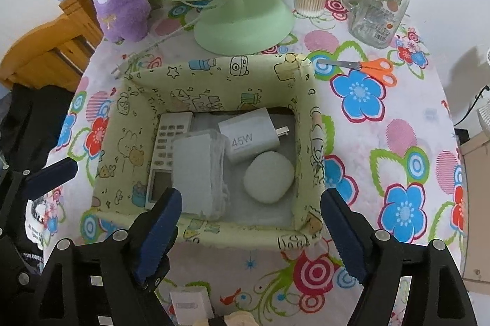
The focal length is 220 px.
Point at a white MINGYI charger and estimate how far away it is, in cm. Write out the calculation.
Position in the image: (251, 132)
Endpoints: (247, 113), (261, 152)
Size in pixels = sqrt((261 - 247)**2 + (152 - 113)**2) = 41 px
Real size ~ 4.6 cm
Distance = focal length * real size / size in pixels = 220 * 4.6 / 41 = 24.7 cm
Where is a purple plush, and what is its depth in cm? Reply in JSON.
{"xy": [122, 11], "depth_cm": 29.9}
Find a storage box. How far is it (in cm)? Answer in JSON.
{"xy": [262, 80], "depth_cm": 20.1}
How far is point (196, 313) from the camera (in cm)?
16.7
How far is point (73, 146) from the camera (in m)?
0.294
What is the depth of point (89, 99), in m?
0.325
